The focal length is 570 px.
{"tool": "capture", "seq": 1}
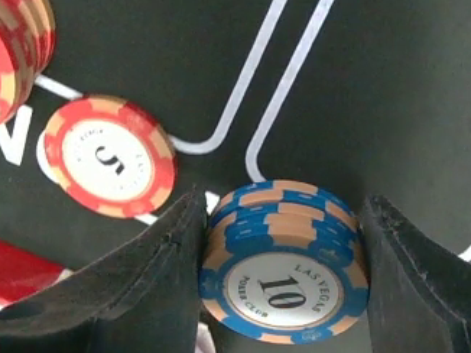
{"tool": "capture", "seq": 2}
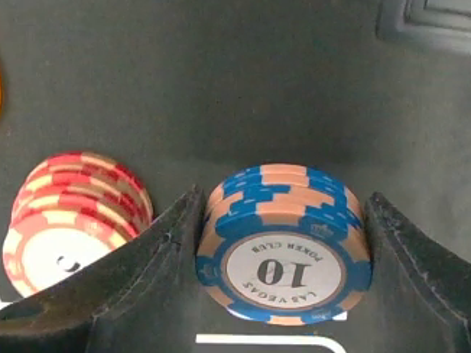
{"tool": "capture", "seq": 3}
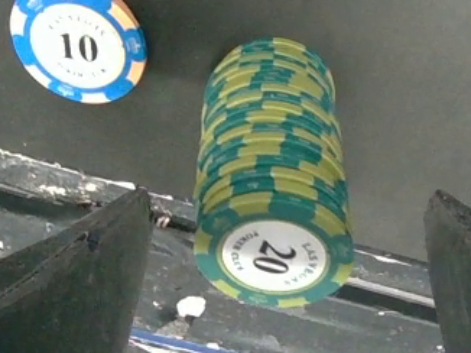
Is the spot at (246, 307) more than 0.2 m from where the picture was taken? yes
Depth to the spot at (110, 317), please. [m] 0.122 m
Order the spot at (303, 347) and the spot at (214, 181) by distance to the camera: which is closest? the spot at (214, 181)
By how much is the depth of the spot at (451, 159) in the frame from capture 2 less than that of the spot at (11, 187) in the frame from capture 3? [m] 0.095 m
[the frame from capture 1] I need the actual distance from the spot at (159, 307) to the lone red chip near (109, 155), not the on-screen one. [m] 0.079 m
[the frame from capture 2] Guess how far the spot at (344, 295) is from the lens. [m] 0.137 m
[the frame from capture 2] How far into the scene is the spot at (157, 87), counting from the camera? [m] 0.157 m
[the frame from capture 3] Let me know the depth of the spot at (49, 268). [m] 0.098 m
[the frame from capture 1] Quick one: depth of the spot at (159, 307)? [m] 0.095 m
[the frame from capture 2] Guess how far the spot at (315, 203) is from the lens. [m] 0.127 m
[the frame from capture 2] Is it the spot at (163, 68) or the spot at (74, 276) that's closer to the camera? the spot at (74, 276)
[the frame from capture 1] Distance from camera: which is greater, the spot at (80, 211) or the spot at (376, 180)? the spot at (80, 211)
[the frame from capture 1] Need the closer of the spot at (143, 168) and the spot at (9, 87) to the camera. the spot at (9, 87)
